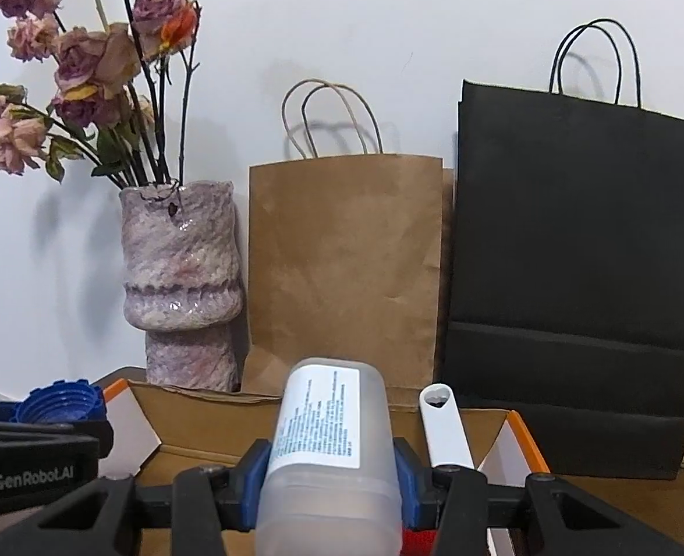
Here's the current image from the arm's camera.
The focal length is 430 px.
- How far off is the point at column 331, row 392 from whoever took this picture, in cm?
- 13.7 cm.
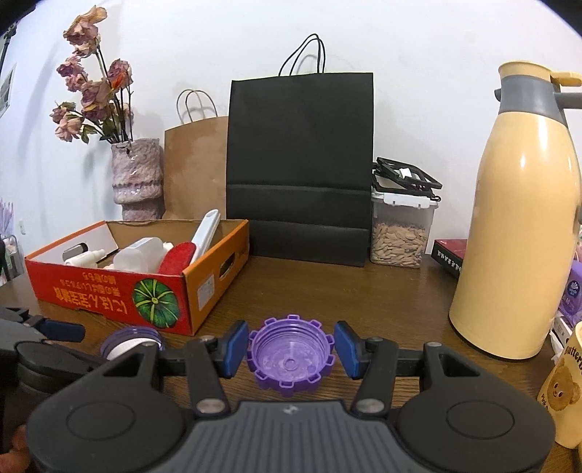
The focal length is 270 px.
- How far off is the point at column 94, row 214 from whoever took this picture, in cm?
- 74.7 cm.
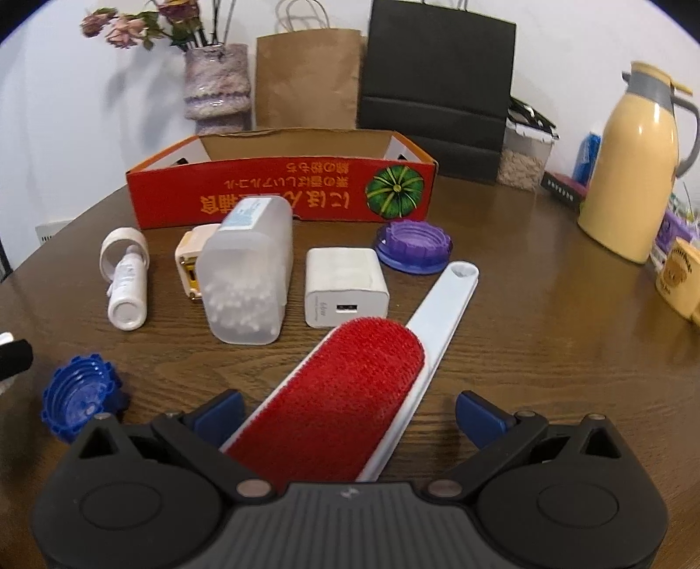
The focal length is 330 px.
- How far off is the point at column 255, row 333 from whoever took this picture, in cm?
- 18.0 cm.
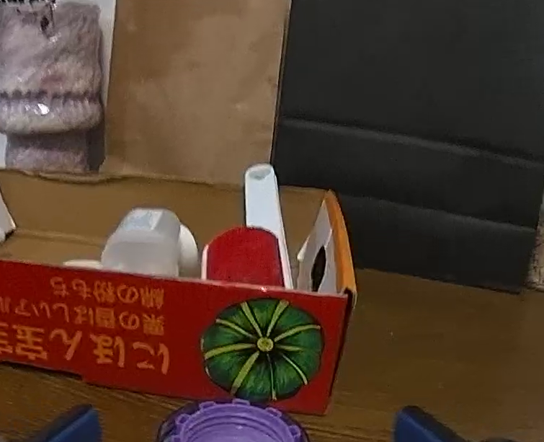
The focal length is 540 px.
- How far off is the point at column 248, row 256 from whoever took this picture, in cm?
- 33.4 cm.
